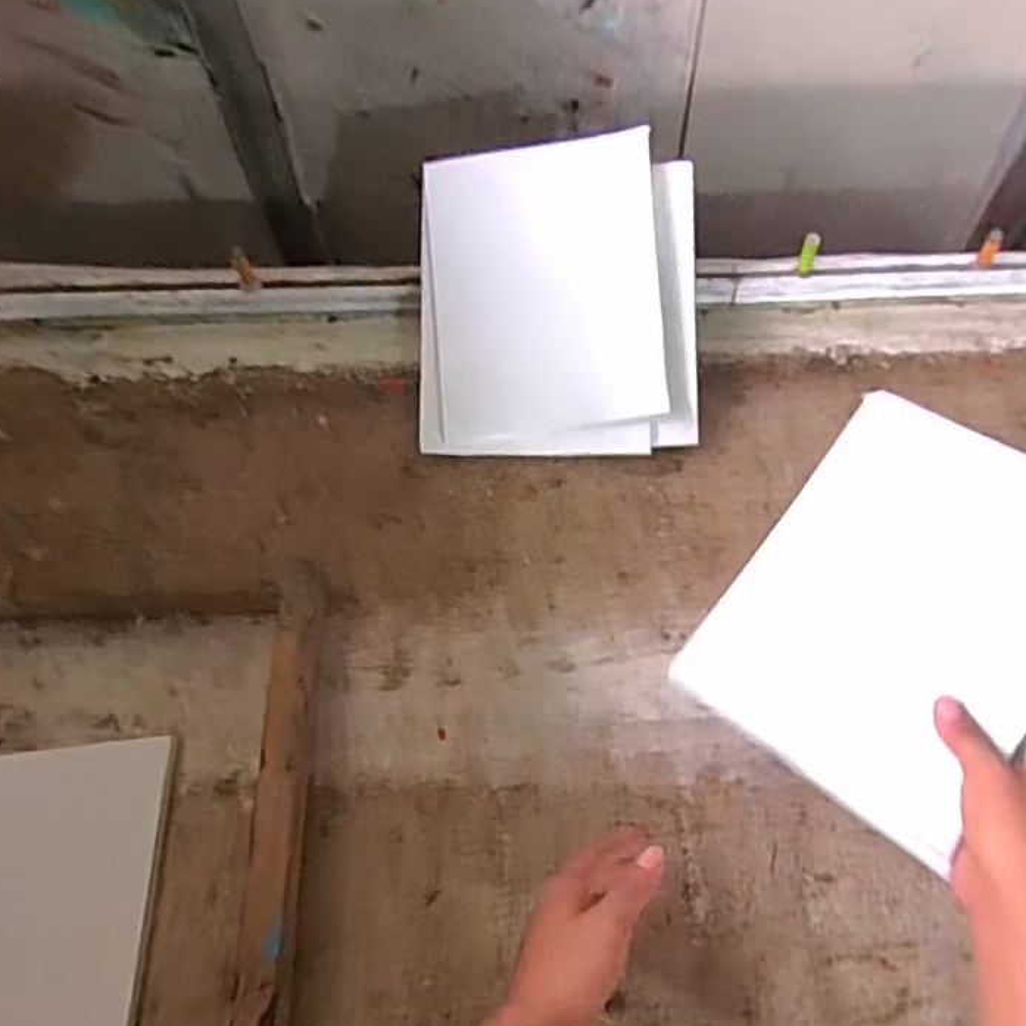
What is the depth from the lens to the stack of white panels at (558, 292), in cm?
81.5
